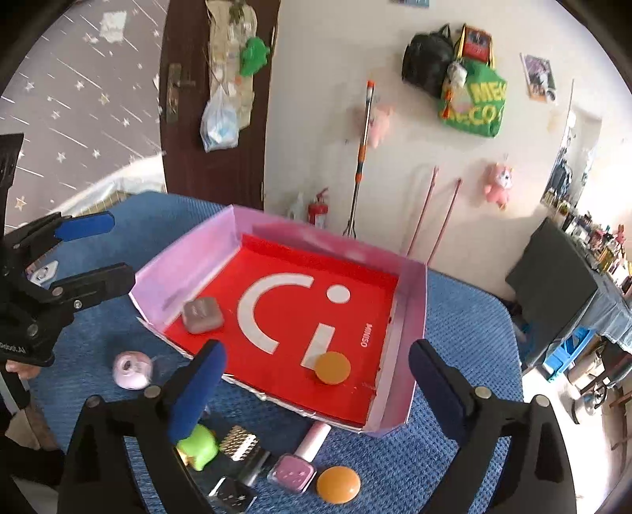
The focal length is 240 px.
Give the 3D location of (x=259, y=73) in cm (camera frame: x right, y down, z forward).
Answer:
(-32.2, -112.9, 98.8)

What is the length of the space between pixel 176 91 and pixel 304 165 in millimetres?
917

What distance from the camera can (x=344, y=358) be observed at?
0.249 m

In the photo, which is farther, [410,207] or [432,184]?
[410,207]

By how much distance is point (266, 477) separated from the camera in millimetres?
161

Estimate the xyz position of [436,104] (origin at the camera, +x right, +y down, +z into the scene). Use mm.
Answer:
(608, -860, 898)

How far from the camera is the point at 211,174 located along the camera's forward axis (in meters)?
1.087

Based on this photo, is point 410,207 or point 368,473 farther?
point 410,207

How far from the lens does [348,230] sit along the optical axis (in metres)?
1.384

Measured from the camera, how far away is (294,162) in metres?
1.425

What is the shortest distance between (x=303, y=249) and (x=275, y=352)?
0.167m

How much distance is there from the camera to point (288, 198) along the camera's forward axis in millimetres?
1607

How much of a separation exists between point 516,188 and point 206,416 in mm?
1562

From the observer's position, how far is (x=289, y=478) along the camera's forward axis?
0.495 ft

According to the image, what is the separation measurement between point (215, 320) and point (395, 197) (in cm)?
129.4

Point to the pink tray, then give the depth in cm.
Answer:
(186, 257), 30.9 cm

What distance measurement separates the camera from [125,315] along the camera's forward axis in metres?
0.264

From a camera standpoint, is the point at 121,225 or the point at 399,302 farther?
the point at 121,225
